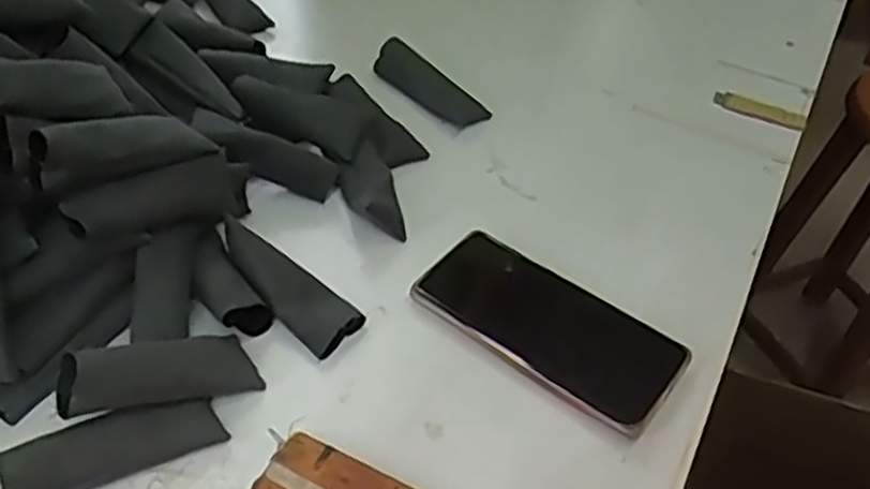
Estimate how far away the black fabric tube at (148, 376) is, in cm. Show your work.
Edges: (56, 390), (251, 362)
Physical size across the line of sight ≈ 10.3 cm
Size in pixels = √((251 − 56)² + (390 − 362)²) = 197 px
Focal length ≈ 800 px
Depth = focal length × physical size / size in pixels = 800 × 10.3 / 197 = 41.8 cm
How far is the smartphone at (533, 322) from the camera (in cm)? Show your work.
Edges: (439, 260), (667, 395)
Physical size across the line of sight ≈ 16.1 cm
Size in pixels = √((667 − 439)² + (395 − 260)²) = 265 px
Depth = focal length × physical size / size in pixels = 800 × 16.1 / 265 = 48.6 cm
